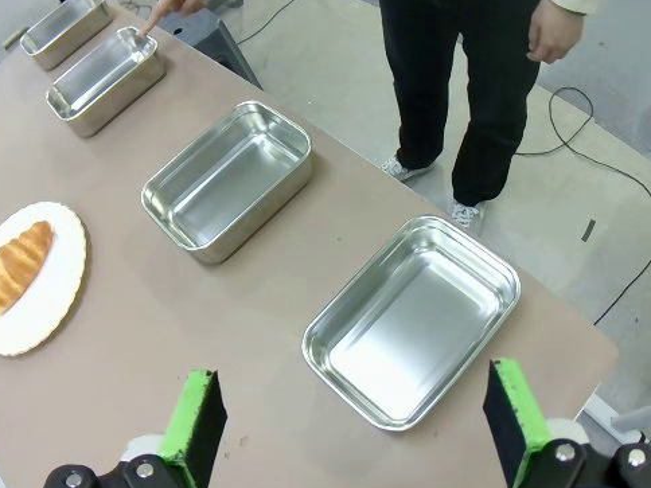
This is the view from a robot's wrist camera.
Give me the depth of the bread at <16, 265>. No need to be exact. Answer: About 54 centimeters from the camera.
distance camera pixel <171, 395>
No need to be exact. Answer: About 47 centimeters from the camera.
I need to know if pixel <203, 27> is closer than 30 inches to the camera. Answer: No.
